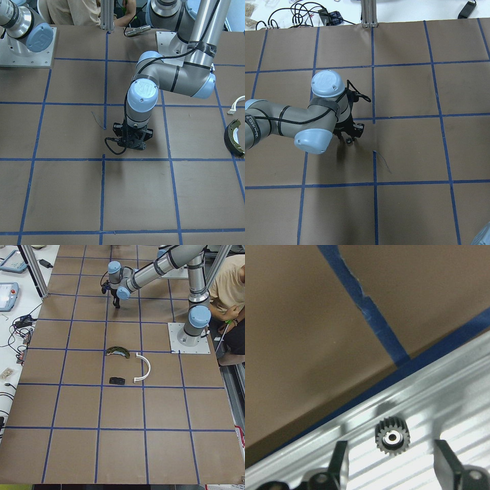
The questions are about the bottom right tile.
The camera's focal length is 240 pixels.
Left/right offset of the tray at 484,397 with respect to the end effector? From here, 2.3 in right.
